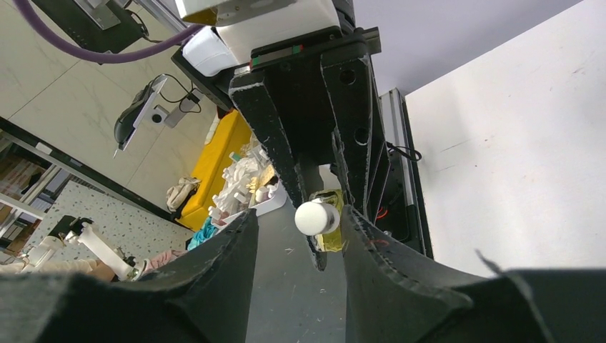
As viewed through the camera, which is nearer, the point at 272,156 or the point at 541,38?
the point at 272,156

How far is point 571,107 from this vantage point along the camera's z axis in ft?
1.39

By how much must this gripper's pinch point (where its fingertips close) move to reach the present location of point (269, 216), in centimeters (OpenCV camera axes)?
(-8.4, 8.7, 61.0)

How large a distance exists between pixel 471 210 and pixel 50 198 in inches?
115.16

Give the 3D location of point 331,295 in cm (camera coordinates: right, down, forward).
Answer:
(4.6, 19.7, 50.0)

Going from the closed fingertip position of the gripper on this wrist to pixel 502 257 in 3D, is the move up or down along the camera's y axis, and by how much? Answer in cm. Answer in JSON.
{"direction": "down", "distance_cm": 8.3}

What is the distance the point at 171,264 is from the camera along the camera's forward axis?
0.260ft

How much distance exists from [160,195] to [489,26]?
261.2 centimetres

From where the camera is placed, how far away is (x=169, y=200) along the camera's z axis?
2.49 m

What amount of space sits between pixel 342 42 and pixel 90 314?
142mm

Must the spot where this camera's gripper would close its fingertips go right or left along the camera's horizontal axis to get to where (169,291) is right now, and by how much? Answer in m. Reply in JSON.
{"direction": "left", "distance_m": 0.020}

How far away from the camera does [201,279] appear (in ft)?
0.22

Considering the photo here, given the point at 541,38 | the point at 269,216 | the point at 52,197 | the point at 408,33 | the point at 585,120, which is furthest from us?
the point at 52,197

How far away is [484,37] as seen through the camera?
619 millimetres

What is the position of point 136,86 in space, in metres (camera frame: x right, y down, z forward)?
(-1.483, -0.783, 2.722)

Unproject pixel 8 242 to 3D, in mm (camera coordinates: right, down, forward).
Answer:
(-2042, 473, 2116)

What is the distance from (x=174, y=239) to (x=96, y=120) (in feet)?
3.73

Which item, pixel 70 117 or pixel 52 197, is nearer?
pixel 70 117

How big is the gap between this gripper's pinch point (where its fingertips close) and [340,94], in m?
0.06

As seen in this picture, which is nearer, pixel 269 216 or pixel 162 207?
pixel 269 216

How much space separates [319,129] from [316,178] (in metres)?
0.03

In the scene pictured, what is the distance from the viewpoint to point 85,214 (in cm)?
226.7

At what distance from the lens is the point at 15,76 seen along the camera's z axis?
2038 mm

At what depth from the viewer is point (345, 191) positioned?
177mm

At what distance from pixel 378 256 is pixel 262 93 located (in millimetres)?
105

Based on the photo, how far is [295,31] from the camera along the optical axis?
0.508 feet

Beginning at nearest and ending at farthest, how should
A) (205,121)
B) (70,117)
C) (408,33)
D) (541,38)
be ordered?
(541,38) → (408,33) → (70,117) → (205,121)
